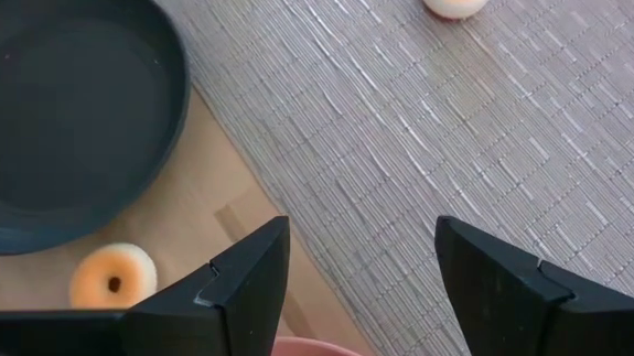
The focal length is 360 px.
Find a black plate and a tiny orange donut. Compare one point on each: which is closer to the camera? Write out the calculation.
Black plate: pixel (87, 75), depth ≈ 25.0 cm
Tiny orange donut: pixel (114, 279), depth ≈ 21.3 cm
Depths: 21.3 < 25.0
Closer: tiny orange donut
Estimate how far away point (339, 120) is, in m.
0.246
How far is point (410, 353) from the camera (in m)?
0.211
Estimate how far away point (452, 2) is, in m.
0.254
